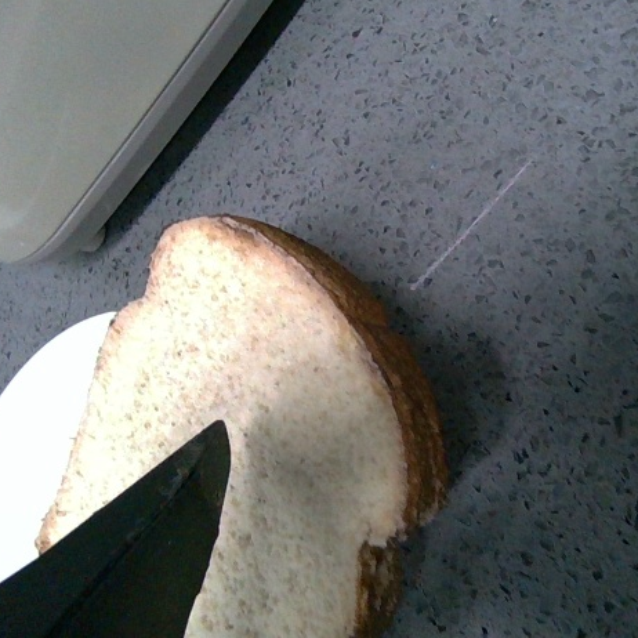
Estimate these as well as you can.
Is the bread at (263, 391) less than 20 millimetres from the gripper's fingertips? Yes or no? No
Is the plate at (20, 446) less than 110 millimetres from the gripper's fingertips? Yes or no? No
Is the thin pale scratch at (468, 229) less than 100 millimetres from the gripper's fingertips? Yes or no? Yes
